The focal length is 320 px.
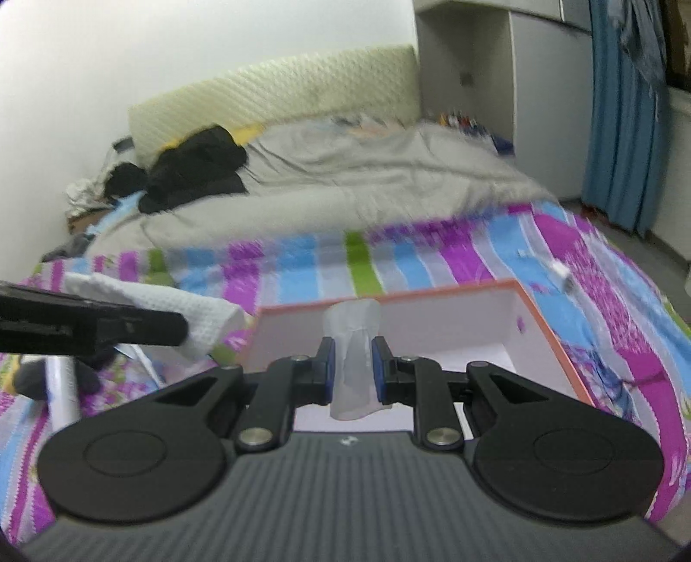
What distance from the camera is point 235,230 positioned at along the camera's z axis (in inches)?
26.49

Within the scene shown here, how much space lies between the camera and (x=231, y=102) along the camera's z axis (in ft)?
5.196

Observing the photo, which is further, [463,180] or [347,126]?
[347,126]

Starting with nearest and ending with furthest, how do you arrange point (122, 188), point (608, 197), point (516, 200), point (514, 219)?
point (514, 219)
point (516, 200)
point (122, 188)
point (608, 197)

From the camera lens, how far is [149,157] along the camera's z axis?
5.307 feet

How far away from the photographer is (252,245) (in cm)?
65.3

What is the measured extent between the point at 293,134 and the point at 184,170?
395 millimetres

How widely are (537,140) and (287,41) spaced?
5.155 feet

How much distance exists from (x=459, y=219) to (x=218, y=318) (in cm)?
60.7

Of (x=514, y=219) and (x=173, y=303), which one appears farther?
(x=514, y=219)

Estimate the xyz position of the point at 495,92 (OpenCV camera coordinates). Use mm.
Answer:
(849, -1027, 1546)

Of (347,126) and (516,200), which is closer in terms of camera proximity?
(516,200)

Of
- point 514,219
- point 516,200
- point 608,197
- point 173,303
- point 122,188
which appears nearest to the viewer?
point 173,303

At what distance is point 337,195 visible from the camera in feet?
2.353

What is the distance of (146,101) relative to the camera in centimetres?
147.3

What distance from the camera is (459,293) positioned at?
0.375m

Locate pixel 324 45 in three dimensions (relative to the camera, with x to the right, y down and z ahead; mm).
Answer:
(-156, -1299, 1551)

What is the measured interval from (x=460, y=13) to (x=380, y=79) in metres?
0.659

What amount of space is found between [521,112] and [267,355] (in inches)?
69.85

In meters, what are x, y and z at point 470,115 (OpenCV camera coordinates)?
(0.783, -0.989, 1.828)

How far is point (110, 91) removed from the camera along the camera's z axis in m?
1.385

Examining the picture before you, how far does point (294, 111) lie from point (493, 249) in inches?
58.62

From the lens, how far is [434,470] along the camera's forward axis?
0.047 m
